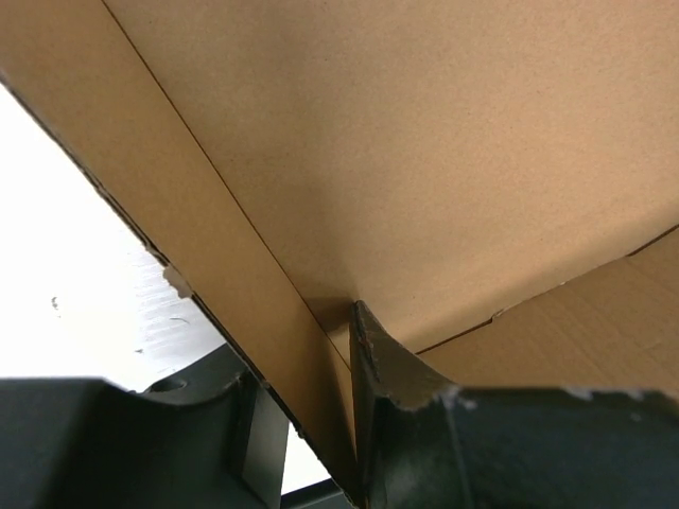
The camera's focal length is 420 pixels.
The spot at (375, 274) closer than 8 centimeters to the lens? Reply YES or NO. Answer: NO.
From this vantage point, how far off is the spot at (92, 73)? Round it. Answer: 8 centimeters.
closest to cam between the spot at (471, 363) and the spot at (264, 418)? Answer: The spot at (264, 418).
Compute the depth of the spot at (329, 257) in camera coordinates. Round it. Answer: 14 centimeters.
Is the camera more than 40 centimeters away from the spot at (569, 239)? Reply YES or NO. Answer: NO.
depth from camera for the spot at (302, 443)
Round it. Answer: 19 centimeters.
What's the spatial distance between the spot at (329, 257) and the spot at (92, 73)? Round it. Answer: 9 centimeters.
